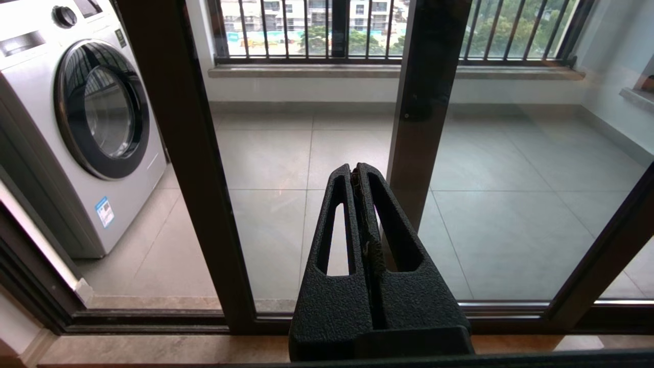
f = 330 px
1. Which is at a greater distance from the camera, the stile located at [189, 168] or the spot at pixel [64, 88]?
the spot at pixel [64, 88]
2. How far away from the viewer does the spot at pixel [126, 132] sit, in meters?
1.314 m
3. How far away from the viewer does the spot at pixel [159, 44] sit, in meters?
0.478 m
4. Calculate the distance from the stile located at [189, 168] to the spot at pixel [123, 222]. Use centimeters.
90.1 cm
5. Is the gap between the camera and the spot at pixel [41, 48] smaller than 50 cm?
no
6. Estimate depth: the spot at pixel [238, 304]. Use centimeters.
89.8 cm
